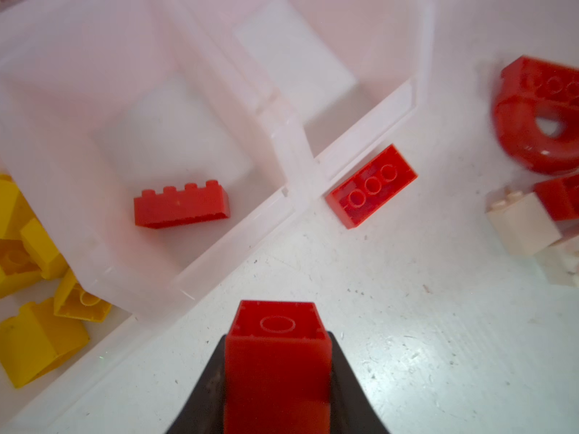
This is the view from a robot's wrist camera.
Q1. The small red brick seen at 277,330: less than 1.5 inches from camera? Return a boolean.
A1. False

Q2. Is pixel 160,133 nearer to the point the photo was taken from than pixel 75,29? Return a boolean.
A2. False

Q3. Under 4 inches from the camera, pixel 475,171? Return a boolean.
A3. False

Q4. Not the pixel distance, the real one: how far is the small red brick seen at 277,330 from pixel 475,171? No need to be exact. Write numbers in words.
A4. Nine inches.

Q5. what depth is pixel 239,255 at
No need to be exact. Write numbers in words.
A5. Seven inches.

